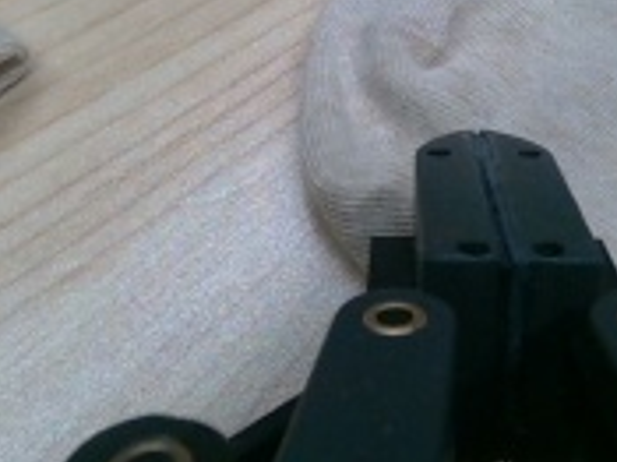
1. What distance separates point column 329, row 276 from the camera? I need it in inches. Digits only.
4.4
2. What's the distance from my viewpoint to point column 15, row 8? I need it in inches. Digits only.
5.4
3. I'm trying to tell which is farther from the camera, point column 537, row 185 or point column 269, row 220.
point column 269, row 220
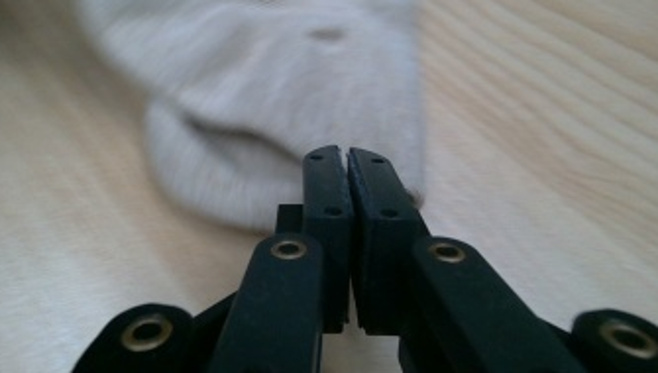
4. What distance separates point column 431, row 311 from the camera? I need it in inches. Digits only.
2.5
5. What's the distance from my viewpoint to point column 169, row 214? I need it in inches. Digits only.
4.3
